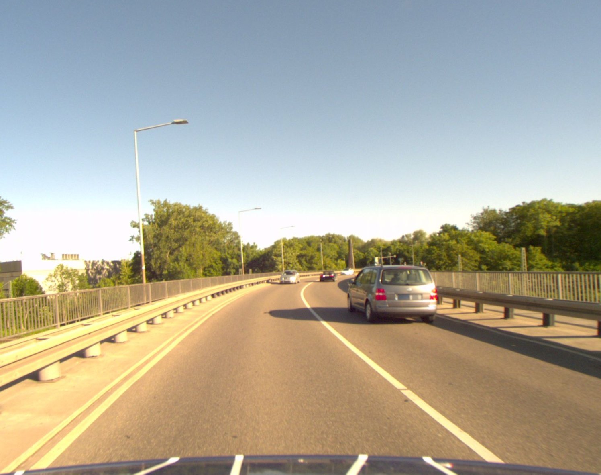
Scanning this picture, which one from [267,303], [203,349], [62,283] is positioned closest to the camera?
[203,349]

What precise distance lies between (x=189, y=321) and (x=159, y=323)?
169 centimetres

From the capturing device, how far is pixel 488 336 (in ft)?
29.9

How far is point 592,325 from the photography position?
7524 mm

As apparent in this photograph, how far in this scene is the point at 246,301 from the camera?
18372 millimetres

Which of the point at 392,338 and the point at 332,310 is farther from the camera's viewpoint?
the point at 332,310

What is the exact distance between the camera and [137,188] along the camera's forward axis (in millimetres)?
16793

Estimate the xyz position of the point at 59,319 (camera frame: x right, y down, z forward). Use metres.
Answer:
(-6.68, 2.20, 8.96)

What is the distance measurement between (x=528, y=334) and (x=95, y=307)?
12043mm

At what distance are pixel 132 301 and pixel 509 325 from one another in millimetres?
12965

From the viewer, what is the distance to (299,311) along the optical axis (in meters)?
13.8

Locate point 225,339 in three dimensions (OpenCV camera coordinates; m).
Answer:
(-1.86, 2.44, 8.47)

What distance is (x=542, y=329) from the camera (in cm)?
930

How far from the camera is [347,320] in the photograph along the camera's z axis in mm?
11724

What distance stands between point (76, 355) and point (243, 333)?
501cm

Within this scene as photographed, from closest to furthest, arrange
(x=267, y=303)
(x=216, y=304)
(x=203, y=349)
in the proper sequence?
1. (x=203, y=349)
2. (x=216, y=304)
3. (x=267, y=303)

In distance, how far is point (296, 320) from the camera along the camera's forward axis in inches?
457

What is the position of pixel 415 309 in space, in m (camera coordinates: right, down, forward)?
(2.49, 1.64, 8.70)

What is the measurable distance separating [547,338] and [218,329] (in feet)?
24.8

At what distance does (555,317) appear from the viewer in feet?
27.4

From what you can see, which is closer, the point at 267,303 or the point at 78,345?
the point at 78,345

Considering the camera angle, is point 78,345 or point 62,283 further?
point 62,283

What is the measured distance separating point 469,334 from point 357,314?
130 inches
